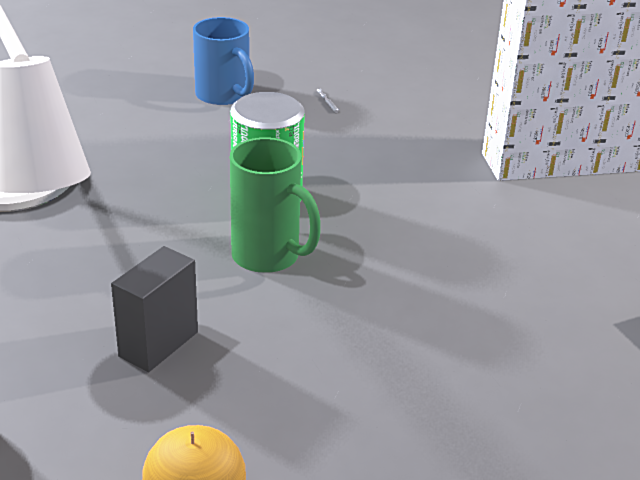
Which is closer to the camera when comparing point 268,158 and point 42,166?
point 42,166

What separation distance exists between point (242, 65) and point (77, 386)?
527 mm

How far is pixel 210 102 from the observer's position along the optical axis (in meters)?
1.29

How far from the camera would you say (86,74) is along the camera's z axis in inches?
52.92

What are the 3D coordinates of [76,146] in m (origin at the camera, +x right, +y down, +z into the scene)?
(-0.183, -0.070, 0.795)

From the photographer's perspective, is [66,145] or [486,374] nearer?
[66,145]

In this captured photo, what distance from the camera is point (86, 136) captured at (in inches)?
47.89

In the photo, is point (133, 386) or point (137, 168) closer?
point (133, 386)

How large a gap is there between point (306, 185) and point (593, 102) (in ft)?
1.05

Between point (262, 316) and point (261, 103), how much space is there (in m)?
0.23

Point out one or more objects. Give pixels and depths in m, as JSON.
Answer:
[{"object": "box", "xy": [155, 308], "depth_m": 0.869}]

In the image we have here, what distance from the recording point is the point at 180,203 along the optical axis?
3.639ft

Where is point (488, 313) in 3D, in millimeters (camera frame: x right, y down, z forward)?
(156, 68, 977)

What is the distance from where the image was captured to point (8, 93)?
0.76m

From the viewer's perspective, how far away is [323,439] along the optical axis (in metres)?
0.84

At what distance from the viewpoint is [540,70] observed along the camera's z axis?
1.09m

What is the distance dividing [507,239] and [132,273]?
40.1 centimetres

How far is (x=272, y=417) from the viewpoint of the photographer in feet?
2.81
